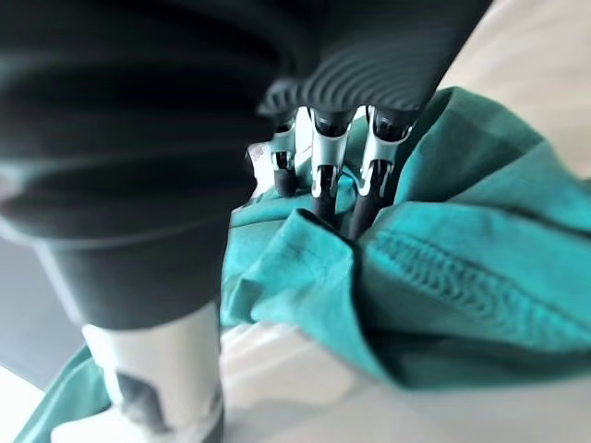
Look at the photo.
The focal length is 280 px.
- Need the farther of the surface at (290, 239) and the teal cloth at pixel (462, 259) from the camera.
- the surface at (290, 239)
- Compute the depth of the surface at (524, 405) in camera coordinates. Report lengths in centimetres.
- about 7.8 centimetres
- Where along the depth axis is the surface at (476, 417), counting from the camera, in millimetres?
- about 81 millimetres
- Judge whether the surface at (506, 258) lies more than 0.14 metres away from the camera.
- nope
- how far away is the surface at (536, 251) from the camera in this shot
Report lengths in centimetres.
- about 8.3 centimetres
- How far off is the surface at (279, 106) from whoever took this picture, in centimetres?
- about 8.2 centimetres
